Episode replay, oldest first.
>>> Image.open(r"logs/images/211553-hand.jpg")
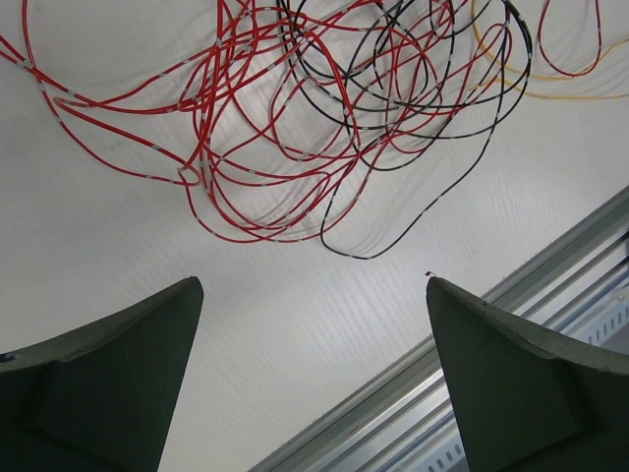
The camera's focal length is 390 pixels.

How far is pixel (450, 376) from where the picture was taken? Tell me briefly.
Maybe 0.123 metres.
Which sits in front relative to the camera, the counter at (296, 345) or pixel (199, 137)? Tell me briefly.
The closer one is pixel (199, 137).
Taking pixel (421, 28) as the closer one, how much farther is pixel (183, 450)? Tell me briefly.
Pixel (183, 450) is 0.045 metres farther back.
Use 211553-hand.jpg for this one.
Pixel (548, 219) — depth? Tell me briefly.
That's 0.321 metres.
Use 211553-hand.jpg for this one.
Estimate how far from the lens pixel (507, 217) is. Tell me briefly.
The depth is 0.304 metres.
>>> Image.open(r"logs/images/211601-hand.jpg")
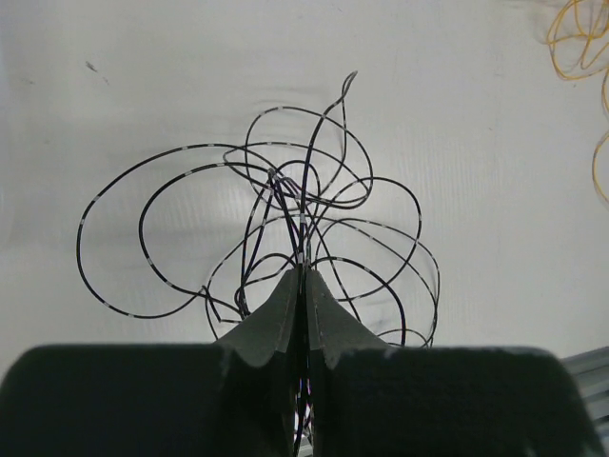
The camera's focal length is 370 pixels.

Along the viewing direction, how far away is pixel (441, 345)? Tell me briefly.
0.318 metres.
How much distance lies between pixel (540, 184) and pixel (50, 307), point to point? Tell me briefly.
Around 0.392 metres.
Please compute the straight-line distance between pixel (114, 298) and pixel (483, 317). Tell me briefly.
Roughly 0.300 metres in a straight line.
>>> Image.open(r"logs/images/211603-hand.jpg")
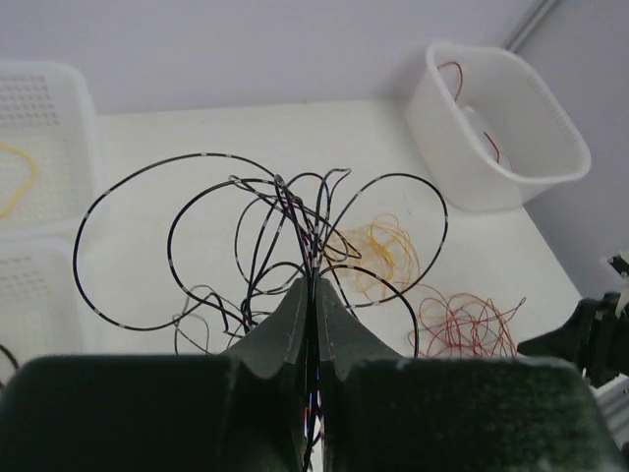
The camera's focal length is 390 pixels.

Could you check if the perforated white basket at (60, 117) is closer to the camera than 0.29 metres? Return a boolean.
false
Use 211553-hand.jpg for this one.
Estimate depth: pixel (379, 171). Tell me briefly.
Around 0.251 metres.
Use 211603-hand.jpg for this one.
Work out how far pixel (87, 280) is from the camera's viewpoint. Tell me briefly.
Approximately 0.501 metres.
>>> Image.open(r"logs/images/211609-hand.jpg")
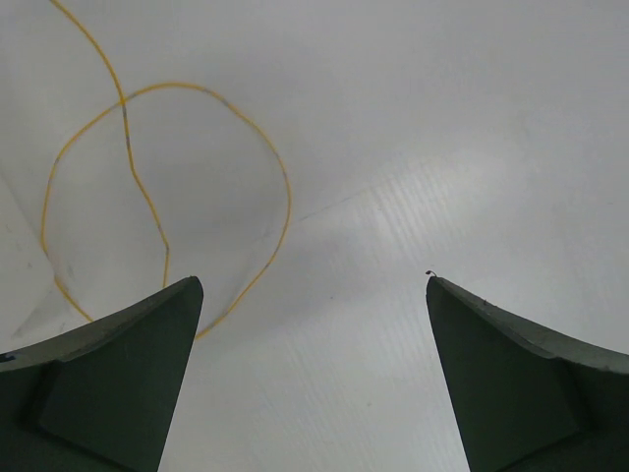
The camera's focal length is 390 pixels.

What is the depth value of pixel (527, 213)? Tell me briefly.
0.256 metres.
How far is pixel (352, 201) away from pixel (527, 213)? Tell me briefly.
Around 0.118 metres, point to point.
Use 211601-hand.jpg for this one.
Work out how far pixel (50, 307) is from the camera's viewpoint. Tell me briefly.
Approximately 0.232 metres.
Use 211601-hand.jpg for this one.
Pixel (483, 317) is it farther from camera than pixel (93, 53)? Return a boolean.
true
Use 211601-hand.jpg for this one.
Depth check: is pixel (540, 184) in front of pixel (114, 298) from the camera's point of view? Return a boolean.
false
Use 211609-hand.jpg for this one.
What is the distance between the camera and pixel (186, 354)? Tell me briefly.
Estimated at 0.135 metres.
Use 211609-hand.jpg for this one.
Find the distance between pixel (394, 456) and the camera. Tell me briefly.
Roughly 0.278 metres from the viewpoint.
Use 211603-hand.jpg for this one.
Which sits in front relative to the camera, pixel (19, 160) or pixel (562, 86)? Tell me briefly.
It looks like pixel (19, 160) is nearer.
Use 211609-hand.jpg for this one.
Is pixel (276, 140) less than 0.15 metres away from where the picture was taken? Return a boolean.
false
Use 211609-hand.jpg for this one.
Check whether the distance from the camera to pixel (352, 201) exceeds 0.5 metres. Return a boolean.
false
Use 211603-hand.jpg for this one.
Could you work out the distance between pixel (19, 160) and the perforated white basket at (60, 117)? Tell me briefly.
Estimated: 0.083 metres.
